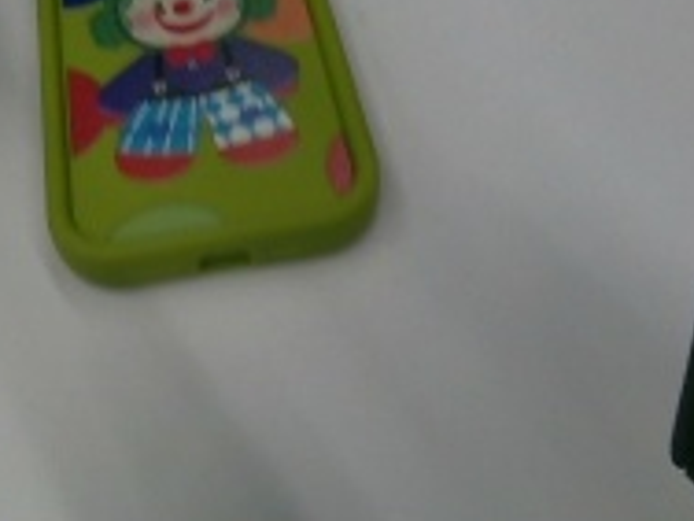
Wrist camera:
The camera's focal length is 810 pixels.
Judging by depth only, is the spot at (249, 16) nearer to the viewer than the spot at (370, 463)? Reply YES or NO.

NO

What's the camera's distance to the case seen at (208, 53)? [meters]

0.196

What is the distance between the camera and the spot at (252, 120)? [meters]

0.187

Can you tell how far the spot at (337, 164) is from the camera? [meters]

0.183

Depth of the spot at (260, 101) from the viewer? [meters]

0.190

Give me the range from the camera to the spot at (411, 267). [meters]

0.184

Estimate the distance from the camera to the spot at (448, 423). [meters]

0.168

